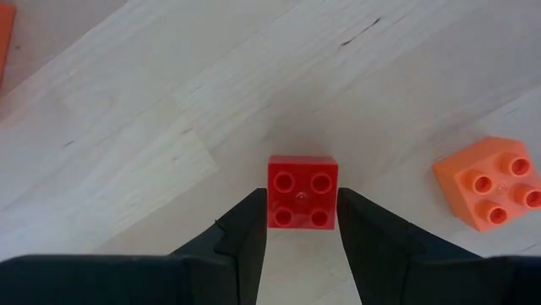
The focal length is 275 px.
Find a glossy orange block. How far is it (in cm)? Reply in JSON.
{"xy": [488, 194], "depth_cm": 12.4}
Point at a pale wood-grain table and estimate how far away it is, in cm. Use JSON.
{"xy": [128, 127], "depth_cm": 14.2}
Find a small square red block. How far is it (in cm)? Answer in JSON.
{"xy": [302, 192], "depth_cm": 12.3}
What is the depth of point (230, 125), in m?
0.14
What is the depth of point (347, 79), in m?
0.13
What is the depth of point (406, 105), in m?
0.13
